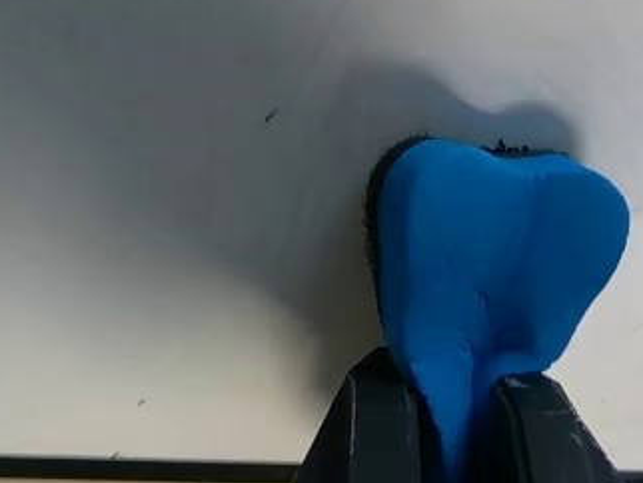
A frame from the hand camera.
**Can you tell how far the blue eraser @ (500, 252) is from the camera?**
10.5 centimetres

**Tell me if the spot at (422, 410) is beyond 24 centimetres from the camera. (Y/N)**
N

**What depth would a depth sensor at the camera report for the spot at (448, 212)?**
10.4 centimetres

**The spot at (12, 116) to the blue eraser @ (500, 252), how far?**
6.8 centimetres

**Compared with the spot at (560, 454), is the spot at (12, 116) closer to the camera? (Y/N)**
N

**What's the depth of the spot at (504, 354) in this frame?**
10.8 centimetres

**I want to know how far the spot at (584, 248) is from the camera.**
10.6 centimetres

